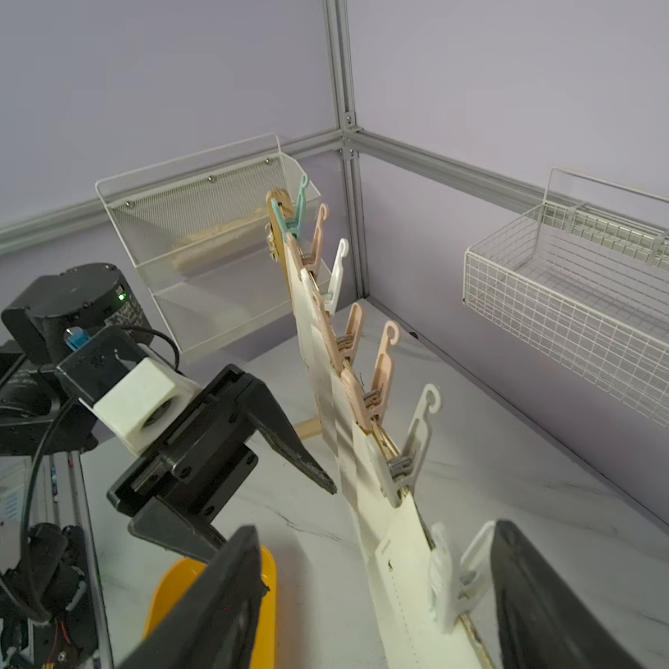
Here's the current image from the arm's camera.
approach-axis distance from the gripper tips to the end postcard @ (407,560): 68 millimeters.
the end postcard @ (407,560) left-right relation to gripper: Right.
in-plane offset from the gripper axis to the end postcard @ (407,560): Right by 19 millimeters, then down by 108 millimeters.
